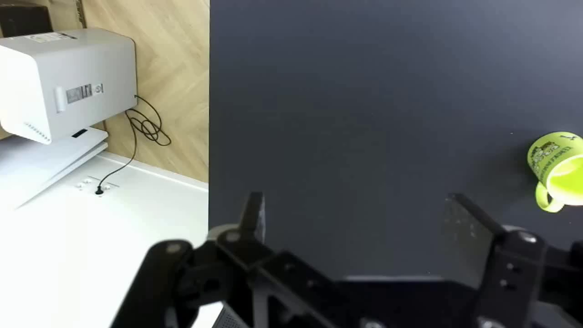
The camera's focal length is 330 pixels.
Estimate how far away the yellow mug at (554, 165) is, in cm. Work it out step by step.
True size ≈ 13.5 cm
Opposite edges: (554, 132), (554, 212)
Apparent size = 212 - 132 = 80 px
Depth = focal length · true size / apparent size = 330 · 13.5 / 80 = 55.7 cm
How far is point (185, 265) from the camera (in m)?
0.101
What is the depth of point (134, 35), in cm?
165.1
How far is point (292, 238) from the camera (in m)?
0.838
